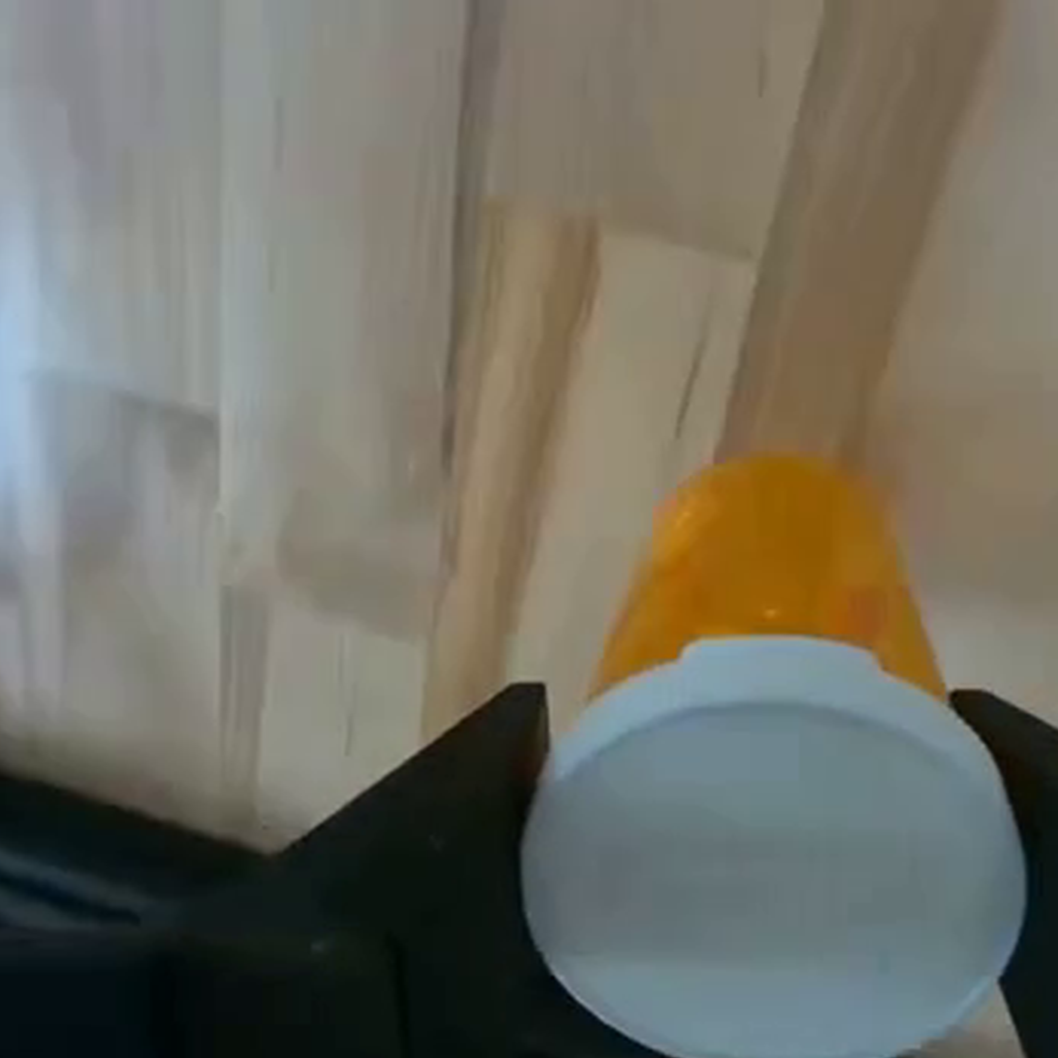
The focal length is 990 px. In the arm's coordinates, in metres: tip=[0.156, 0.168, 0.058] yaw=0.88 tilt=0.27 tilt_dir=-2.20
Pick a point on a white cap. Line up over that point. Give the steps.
White cap: pixel (779, 839)
Going straight down, the gripper lands at: (752, 729)
Error right in the image: about 0.006 m
Error up in the image: about 0.008 m (measured parallel to the ground, though from here the point appears below the landing spot)
Image right, in the arm's axes = (cos(yaw), sin(yaw)) = (cos(0.88), sin(0.88)) = (0.637, 0.771)
Image up, in the arm's axes = (-sin(yaw), cos(yaw)) = (-0.771, 0.637)
Move = error right * image right + error up * image up = 0.006 * (0.637, 0.771) + 0.008 * (-0.771, 0.637) = (-0.002, 0.010) m
New position = tip + move = (0.156, 0.168) + (-0.002, 0.010) = (0.154, 0.178) m
Length of the move = sqrt((-0.002)^2 + 0.010^2) = 0.010 m
Lined up already (within 0.02 m)? 0.010 < 0.02, so yes
